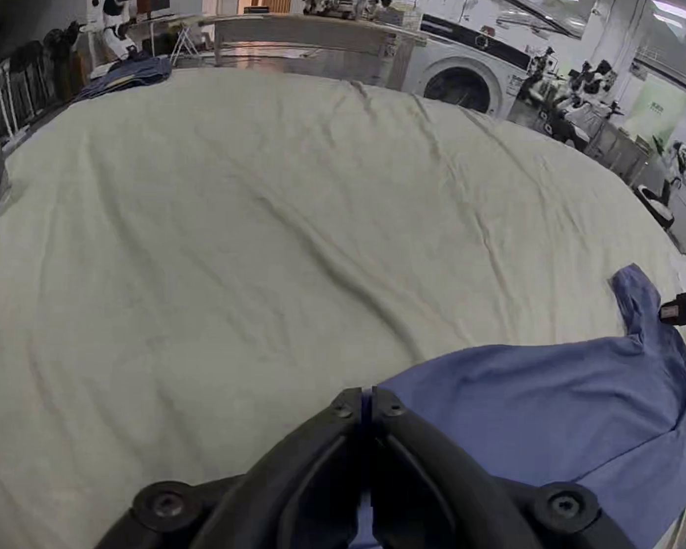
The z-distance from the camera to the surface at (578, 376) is 17 centimetres.
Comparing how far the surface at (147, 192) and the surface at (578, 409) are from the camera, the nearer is the surface at (578, 409).
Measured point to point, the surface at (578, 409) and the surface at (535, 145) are 73 centimetres apart.
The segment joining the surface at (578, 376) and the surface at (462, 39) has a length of 136 centimetres.
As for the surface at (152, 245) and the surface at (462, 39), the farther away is the surface at (462, 39).
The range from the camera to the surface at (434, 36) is 88 centimetres.
